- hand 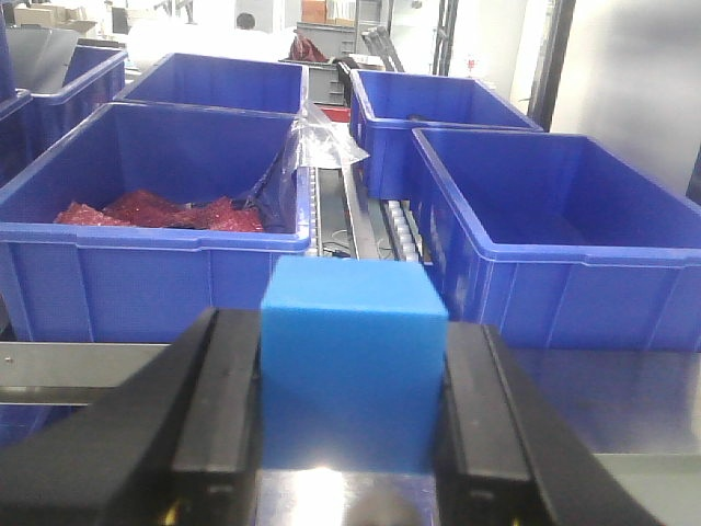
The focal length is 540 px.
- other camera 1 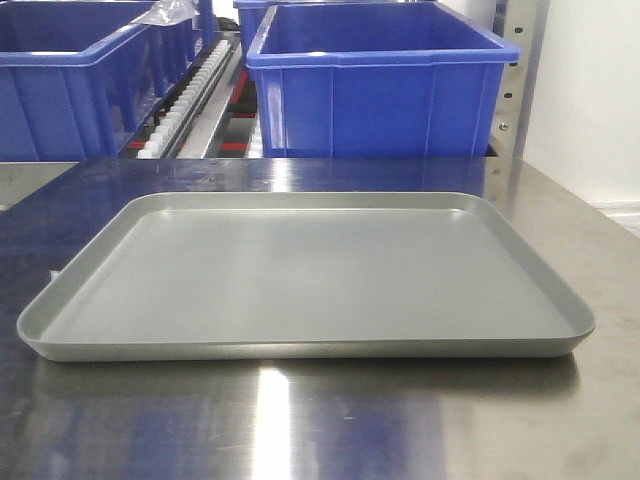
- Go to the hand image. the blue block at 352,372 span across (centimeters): 3.3
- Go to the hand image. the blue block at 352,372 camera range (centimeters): 9.7
